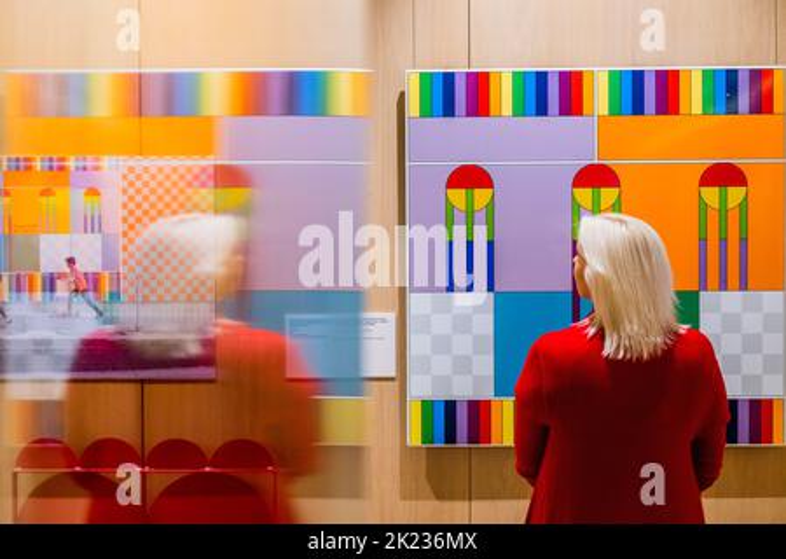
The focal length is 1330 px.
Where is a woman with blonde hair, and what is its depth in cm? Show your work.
Position in the image: (620, 395)
Edges: (613, 521), (627, 217)
Apparent span = √((627 - 613)² + (521 - 217)²) = 304 px
Actual span ≈ 68.0 cm
Depth = focal length · actual span / apparent span = 1330 · 68.0 / 304 = 297.5 cm
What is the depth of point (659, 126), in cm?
324.1
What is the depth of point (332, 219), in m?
3.10
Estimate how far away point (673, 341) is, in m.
2.96
